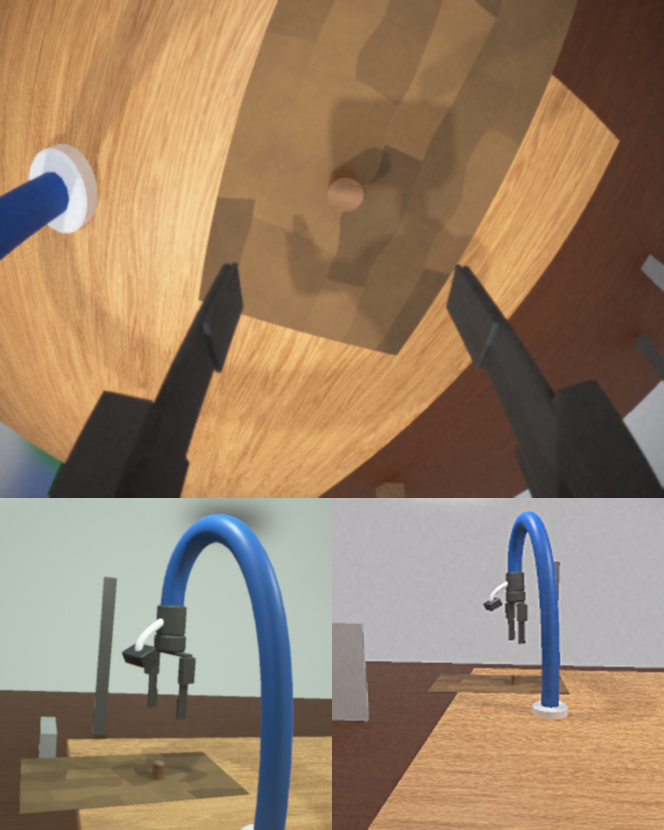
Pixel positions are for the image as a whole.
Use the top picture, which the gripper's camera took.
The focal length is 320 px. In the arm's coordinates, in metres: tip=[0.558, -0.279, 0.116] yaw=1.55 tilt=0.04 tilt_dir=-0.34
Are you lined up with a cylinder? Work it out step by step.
Cylinder: pixel (344, 189)
Where the gripper would land: (340, 197)
Error right in the picture ≈ 0.003 m
Error up in the picture ≈ 0.006 m
Picture right, in the arm's axes = (cos(yaw), sin(yaw)) = (cos(1.55), sin(1.55)) = (0.021, 1.000)
Picture up, in the arm's axes = (-sin(yaw), cos(yaw)) = (-1.000, 0.021)
Move = error right · picture right + error up · picture up = 0.003 · (0.021, 1.000) + 0.006 · (-1.000, 0.021) = (-0.006, 0.003) m
New position = tip + move = (0.558, -0.279) + (-0.006, 0.003) = (0.552, -0.276) m
Length of the move = √((-0.006)² + 0.003²) = 0.007 m
Lined up (within 0.02 m)? 0.007 < 0.02, so yes
